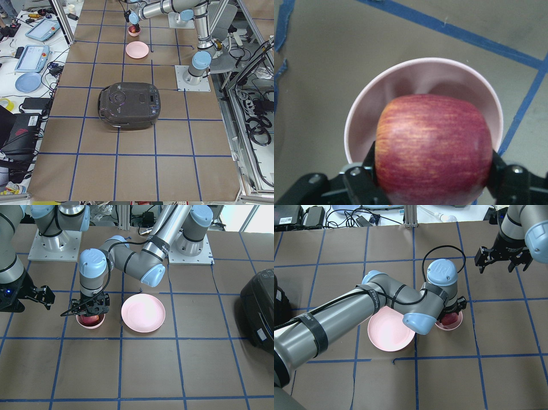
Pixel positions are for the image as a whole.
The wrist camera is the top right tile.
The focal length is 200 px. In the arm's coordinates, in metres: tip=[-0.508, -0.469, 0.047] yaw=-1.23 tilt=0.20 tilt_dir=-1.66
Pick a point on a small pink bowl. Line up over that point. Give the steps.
Small pink bowl: pixel (402, 81)
Going straight down, the gripper lands at: (428, 150)
Error right in the image ≈ -0.016 m
Error up in the image ≈ 0.052 m
Image right, in the arm's axes = (cos(yaw), sin(yaw)) = (cos(-1.23), sin(-1.23)) = (0.334, -0.942)
Image up, in the arm's axes = (-sin(yaw), cos(yaw)) = (0.942, 0.334)
Move = error right · image right + error up · image up = -0.016 · (0.334, -0.942) + 0.052 · (0.942, 0.334) = (0.044, 0.032) m
New position = tip + move = (-0.508, -0.469) + (0.044, 0.032) = (-0.464, -0.437) m
Distance to move = √(0.044² + 0.032²) = 0.054 m
Already lined up (within 0.02 m)? 0.054 ≥ 0.02, so no
